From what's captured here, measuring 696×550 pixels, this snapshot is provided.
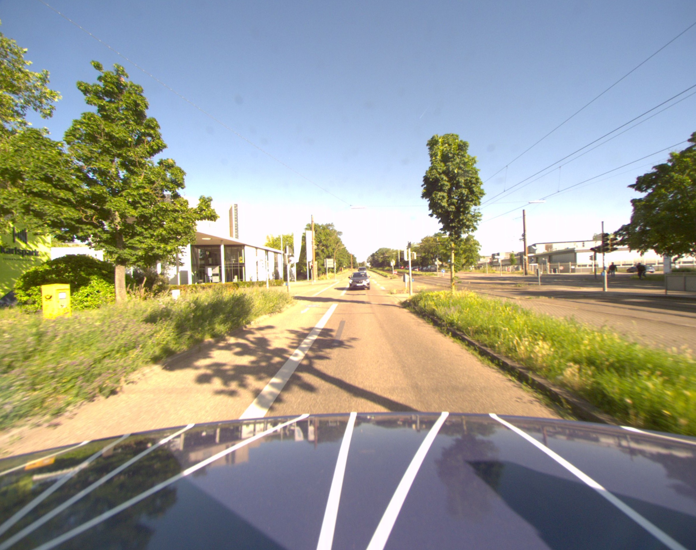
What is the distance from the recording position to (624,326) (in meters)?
6.47

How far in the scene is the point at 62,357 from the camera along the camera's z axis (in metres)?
3.96

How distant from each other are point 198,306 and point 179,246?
7.30 metres

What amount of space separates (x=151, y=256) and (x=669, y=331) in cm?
1796

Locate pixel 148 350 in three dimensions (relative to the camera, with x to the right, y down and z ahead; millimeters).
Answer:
(-3414, 1290, 4706)

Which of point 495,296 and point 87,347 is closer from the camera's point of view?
point 87,347

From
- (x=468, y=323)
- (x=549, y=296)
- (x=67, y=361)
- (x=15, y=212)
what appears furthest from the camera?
(x=549, y=296)

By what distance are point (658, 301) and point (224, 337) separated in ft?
54.7

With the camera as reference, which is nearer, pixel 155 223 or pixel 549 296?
pixel 155 223

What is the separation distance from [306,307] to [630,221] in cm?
3761

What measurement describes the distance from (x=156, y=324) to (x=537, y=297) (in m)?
16.5

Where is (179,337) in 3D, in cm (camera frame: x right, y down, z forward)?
(-338, 127, 553)

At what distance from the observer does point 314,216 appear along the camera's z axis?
45.7 metres

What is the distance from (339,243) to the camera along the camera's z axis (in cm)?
7175

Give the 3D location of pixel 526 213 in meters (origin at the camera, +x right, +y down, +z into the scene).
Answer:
(30.08, -10.23, 44.97)

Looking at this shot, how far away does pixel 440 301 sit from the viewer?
35.2 feet

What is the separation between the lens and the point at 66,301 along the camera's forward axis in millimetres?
9569

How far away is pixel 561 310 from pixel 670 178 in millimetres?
26290

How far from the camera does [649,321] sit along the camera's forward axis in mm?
7359

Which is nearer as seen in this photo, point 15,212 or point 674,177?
point 15,212

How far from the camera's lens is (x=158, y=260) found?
14260 millimetres

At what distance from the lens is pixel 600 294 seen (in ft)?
46.9

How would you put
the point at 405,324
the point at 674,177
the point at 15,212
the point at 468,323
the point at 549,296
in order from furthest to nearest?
the point at 674,177 → the point at 549,296 → the point at 15,212 → the point at 405,324 → the point at 468,323
